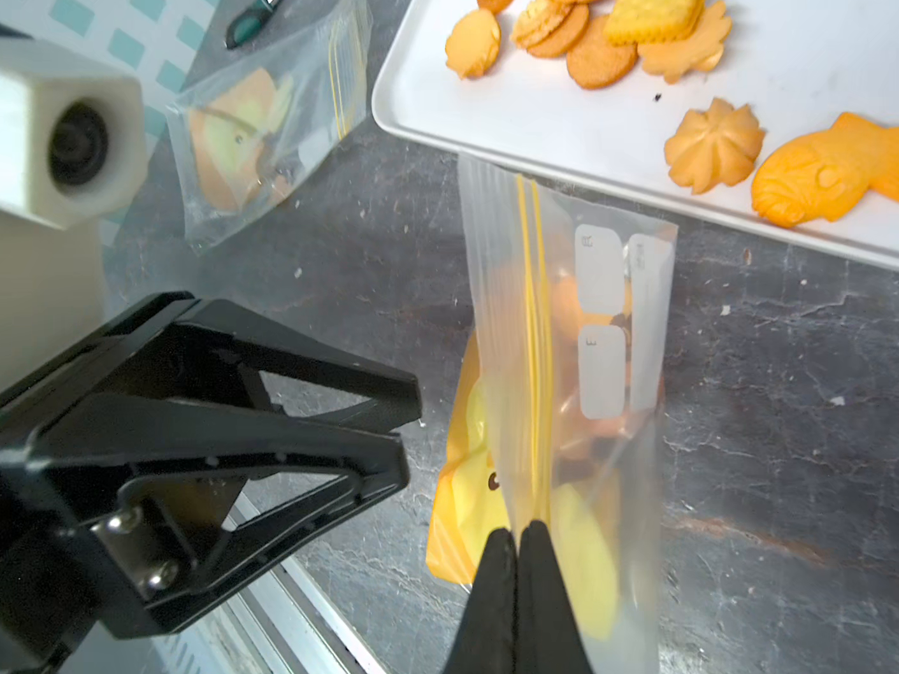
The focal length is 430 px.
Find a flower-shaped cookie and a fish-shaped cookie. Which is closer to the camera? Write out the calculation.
Flower-shaped cookie: pixel (715, 143), depth ~ 20.2 cm
Fish-shaped cookie: pixel (812, 180), depth ~ 17.6 cm
Comparison: 17.6 < 20.2
Answer: fish-shaped cookie
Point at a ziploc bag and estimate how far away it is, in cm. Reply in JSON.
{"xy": [264, 116], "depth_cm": 38.9}
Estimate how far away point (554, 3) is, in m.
0.25
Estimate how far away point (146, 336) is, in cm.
12.6
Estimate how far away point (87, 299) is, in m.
0.12
